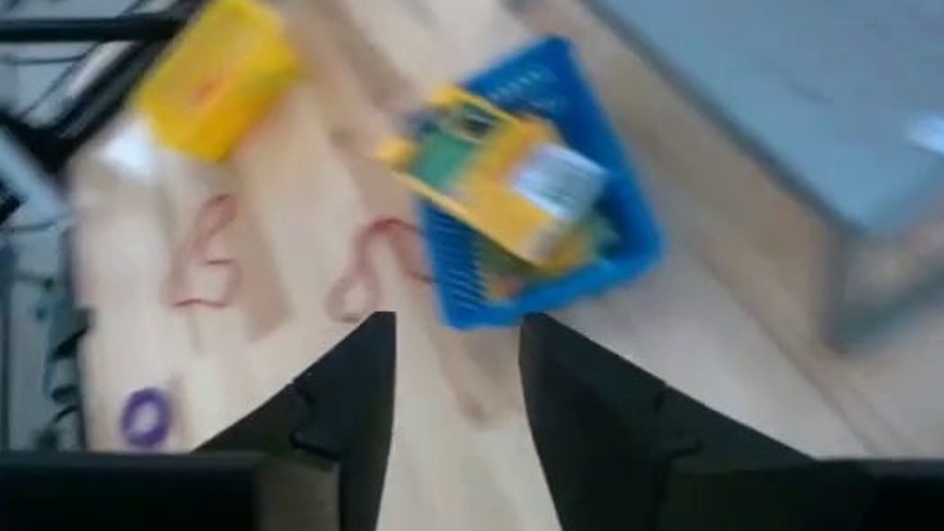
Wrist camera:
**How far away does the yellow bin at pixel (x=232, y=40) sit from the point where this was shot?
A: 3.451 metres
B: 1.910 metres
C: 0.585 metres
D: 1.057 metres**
C

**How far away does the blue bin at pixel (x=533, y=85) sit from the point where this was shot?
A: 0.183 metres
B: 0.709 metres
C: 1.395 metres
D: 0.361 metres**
D

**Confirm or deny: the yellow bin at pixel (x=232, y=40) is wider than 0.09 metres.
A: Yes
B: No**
A

